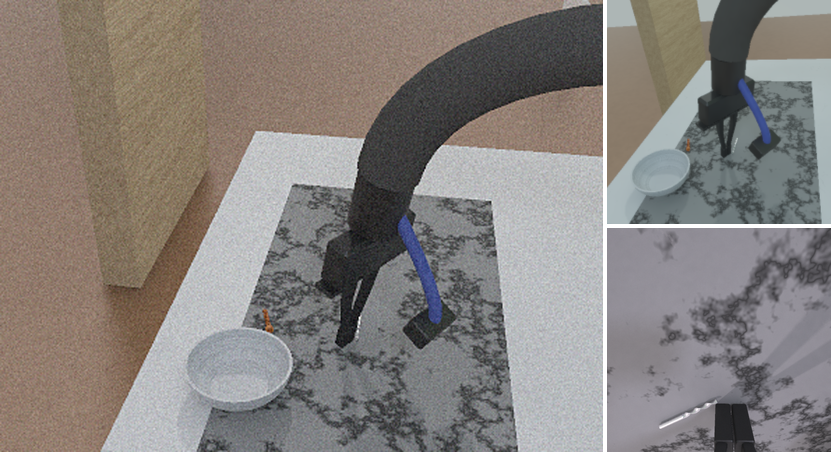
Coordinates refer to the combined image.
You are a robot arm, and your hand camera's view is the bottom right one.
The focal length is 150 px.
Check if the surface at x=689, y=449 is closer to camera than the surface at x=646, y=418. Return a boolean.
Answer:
false
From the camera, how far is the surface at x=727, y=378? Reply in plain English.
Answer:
Looking through the camera, the surface at x=727, y=378 is about 9.4 centimetres away.
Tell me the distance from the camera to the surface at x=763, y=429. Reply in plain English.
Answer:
The camera's distance to the surface at x=763, y=429 comes out to 12.2 centimetres.
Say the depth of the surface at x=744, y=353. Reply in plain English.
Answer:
From the lens, the surface at x=744, y=353 is about 8.4 centimetres away.
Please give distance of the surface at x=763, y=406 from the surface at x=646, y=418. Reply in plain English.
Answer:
In the real scene, the surface at x=763, y=406 and the surface at x=646, y=418 are separated by 9.0 centimetres, point to point.
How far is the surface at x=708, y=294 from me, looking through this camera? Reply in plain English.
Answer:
The surface at x=708, y=294 is at a depth of 6.8 centimetres.
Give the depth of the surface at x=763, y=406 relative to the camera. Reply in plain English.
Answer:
The surface at x=763, y=406 is at a depth of 10.7 centimetres.
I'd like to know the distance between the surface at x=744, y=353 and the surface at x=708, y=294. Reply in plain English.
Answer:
The surface at x=744, y=353 and the surface at x=708, y=294 are 3.9 centimetres apart.
